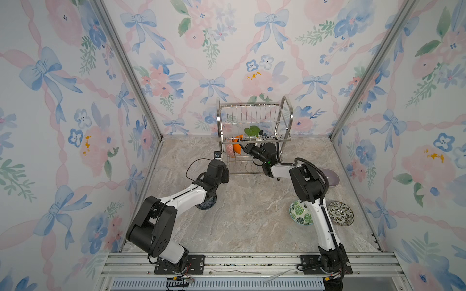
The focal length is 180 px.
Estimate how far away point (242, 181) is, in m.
1.01
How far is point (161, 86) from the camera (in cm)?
98.8
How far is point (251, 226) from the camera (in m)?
0.86
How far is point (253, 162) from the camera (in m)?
0.95
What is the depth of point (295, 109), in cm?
111.4
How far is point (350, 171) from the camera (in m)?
1.09
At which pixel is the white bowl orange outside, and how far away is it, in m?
(237, 147), 0.996 m
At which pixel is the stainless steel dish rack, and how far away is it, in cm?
(238, 125), 120.8 cm
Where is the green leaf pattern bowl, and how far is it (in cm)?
(298, 211), 89.6 cm
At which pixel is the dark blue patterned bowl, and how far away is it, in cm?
(209, 202), 91.1 cm
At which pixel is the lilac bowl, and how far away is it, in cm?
(333, 179), 96.9 cm
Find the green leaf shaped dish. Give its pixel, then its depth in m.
(254, 130), 0.875 m
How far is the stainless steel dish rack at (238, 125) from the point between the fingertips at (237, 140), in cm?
23.9
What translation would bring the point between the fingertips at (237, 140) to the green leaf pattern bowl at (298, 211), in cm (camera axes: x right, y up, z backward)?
30.1, -36.0, 10.0
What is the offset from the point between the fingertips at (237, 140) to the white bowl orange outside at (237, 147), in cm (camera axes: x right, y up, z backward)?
-0.3, -4.1, 0.1
